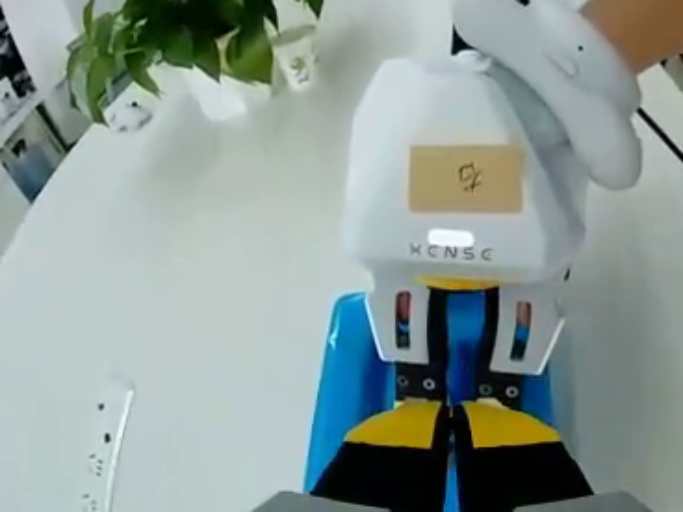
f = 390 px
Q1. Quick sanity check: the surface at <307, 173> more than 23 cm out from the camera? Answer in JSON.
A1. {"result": true}

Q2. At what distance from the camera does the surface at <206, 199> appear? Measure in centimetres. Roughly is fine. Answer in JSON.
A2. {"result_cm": 44}

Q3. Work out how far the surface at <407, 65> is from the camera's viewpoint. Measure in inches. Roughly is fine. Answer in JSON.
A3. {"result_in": 4}

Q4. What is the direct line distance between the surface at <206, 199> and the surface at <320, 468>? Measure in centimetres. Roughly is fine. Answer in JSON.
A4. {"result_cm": 33}

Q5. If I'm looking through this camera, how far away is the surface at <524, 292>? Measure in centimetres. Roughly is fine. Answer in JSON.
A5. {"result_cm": 14}

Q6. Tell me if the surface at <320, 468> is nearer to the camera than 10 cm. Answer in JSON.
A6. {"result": false}

